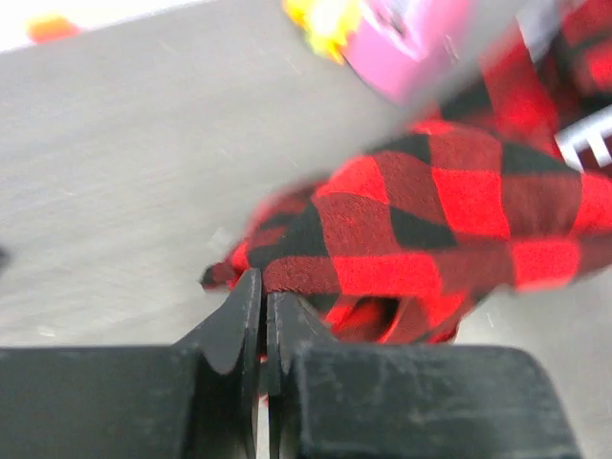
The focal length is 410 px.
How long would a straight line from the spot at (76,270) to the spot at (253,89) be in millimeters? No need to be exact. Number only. 273
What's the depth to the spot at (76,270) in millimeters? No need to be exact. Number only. 391
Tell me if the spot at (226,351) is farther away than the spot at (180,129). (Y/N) N
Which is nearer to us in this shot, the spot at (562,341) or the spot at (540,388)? spot at (540,388)
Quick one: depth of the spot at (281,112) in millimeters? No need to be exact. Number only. 457
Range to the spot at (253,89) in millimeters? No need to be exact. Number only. 467
